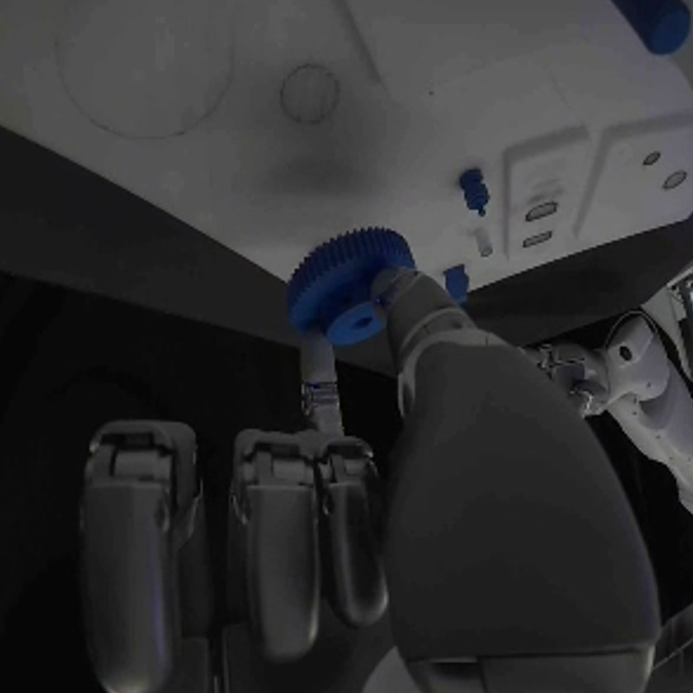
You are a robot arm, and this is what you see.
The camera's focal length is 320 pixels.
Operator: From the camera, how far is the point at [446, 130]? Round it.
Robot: It's 6 inches away.
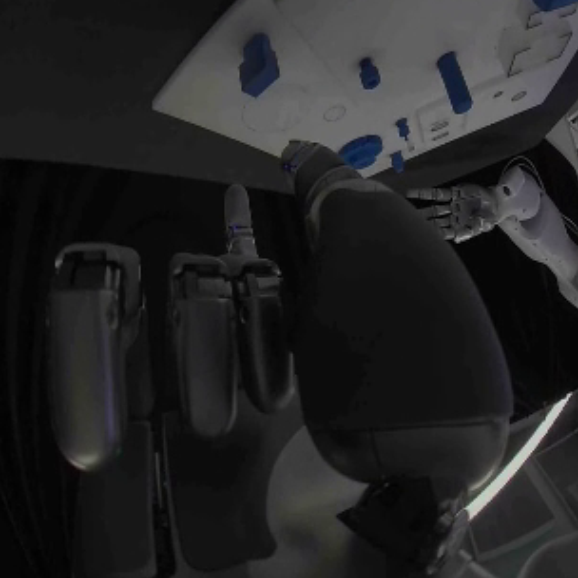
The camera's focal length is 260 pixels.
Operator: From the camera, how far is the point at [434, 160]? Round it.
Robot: It's 18 inches away.
